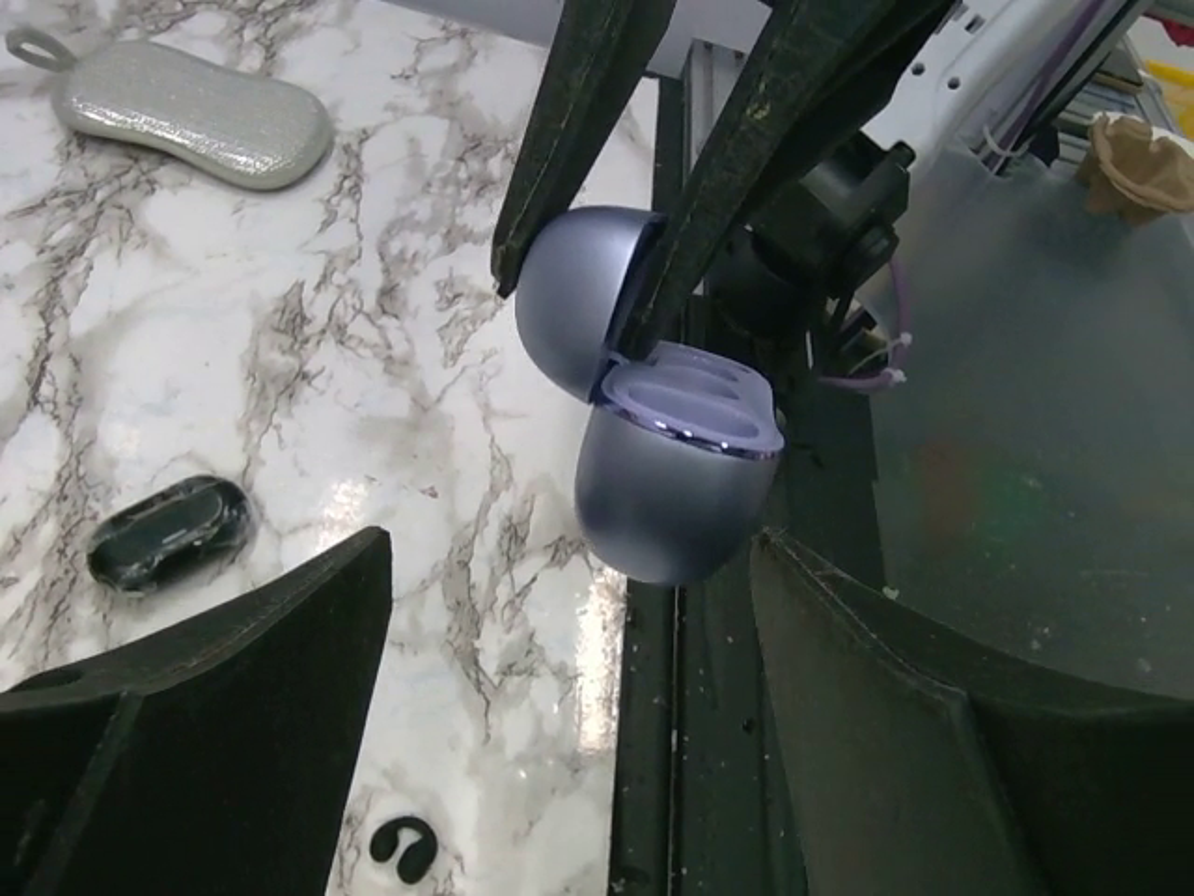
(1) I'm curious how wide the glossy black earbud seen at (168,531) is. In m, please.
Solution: Roughly 0.04 metres.
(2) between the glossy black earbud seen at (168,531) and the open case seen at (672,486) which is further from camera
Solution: The glossy black earbud.
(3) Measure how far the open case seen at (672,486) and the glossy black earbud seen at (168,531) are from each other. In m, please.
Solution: Roughly 0.30 metres.
